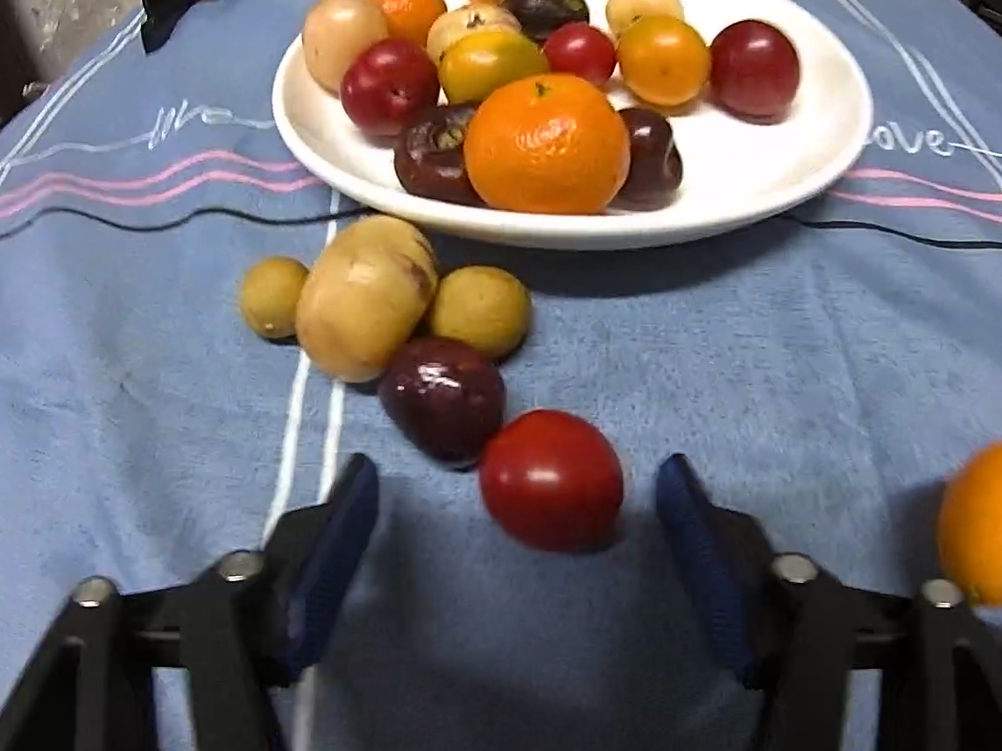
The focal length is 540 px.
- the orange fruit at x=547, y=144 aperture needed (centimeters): 4
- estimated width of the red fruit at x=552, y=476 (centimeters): 3
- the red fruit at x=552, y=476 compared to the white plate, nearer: red fruit
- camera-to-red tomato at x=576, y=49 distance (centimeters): 19
